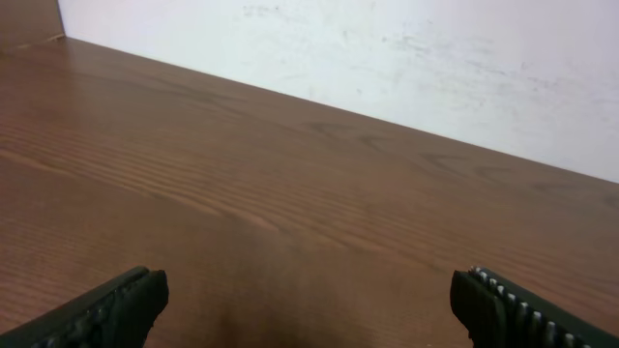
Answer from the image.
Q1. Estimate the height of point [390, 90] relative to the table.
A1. 2.3 inches.

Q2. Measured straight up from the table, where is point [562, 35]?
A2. 8.5 inches.

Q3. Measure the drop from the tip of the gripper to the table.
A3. 6.4 inches.

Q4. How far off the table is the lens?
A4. 9.6 inches.

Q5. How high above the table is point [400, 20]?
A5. 6.9 inches.

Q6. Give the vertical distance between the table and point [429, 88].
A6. 3.2 inches.

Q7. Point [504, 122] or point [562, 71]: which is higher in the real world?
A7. Point [562, 71].

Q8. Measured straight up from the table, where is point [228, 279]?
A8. 0.0 inches.

